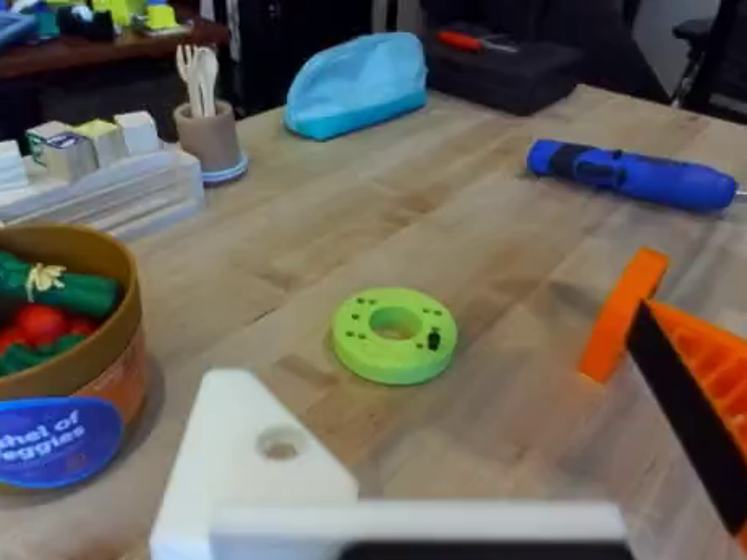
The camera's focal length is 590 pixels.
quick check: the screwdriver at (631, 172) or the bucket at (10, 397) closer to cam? The bucket is closest.
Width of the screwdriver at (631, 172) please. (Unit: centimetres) 4.4 cm or so.
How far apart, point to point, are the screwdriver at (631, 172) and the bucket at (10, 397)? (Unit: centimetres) About 58.1 cm, straight-line.
